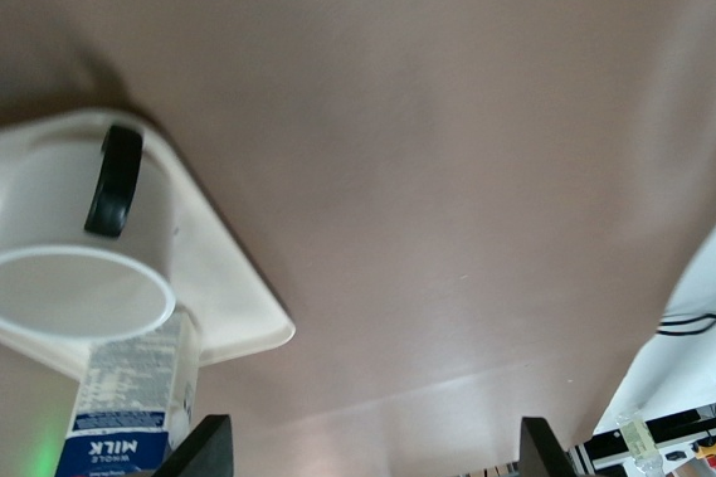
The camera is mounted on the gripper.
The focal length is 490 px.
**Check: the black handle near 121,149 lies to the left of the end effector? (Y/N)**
Y

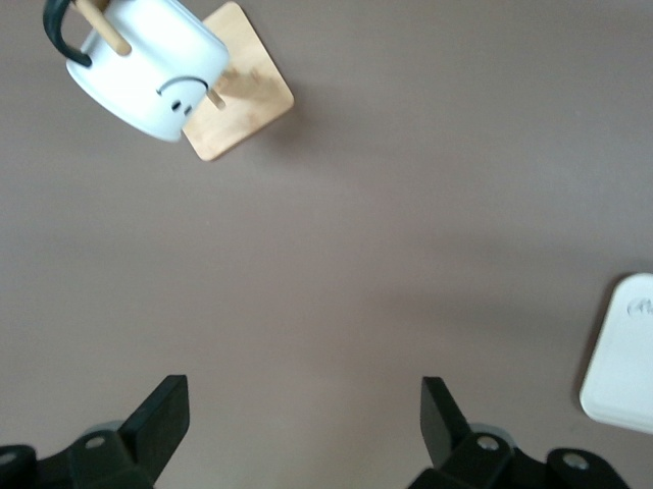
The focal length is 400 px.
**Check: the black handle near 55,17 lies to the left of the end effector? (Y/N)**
Y

